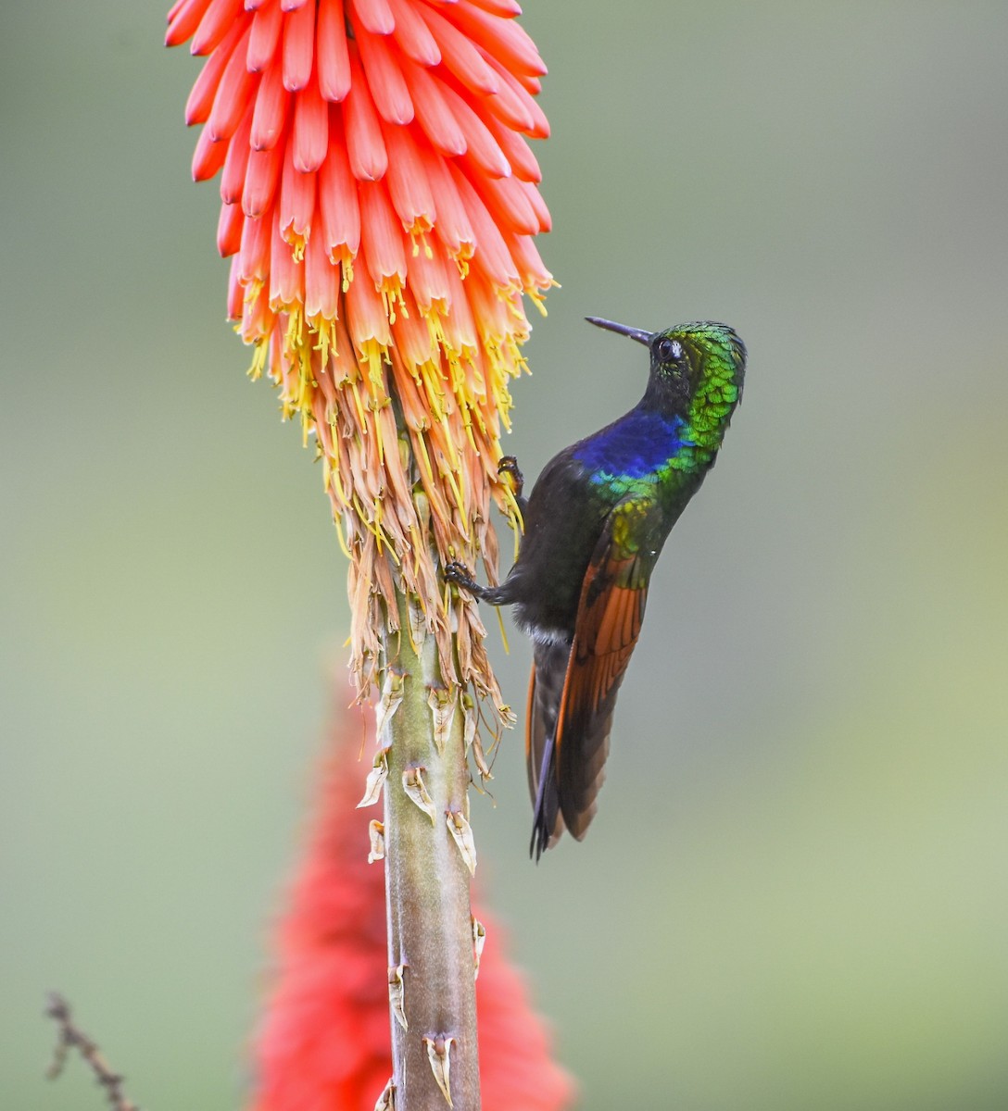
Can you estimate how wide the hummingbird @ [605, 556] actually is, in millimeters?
42 mm
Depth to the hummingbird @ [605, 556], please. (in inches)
15.6 in
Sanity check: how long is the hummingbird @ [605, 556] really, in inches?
4.4 in
